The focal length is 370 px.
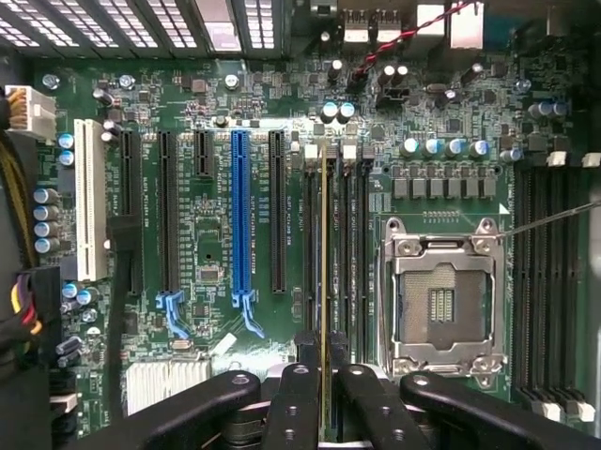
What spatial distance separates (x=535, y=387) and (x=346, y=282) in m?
0.131

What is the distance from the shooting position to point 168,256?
0.677 ft

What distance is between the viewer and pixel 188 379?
207 mm

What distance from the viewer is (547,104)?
0.212 metres

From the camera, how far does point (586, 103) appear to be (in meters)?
0.220

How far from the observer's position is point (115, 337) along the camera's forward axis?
7.99 inches

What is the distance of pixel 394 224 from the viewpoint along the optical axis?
8.53 inches

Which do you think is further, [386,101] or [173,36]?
[386,101]

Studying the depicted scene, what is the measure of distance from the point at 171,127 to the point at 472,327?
21.1 centimetres

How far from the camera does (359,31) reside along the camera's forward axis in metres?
0.197

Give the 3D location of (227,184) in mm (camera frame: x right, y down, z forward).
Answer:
(-41, -26, 212)

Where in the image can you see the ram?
(324, 263)

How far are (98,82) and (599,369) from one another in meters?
0.338

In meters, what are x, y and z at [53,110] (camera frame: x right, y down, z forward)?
(-0.138, -0.067, 0.204)

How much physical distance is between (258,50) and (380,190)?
104 mm

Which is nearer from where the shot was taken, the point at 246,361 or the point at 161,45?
the point at 161,45

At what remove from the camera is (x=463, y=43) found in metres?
0.186
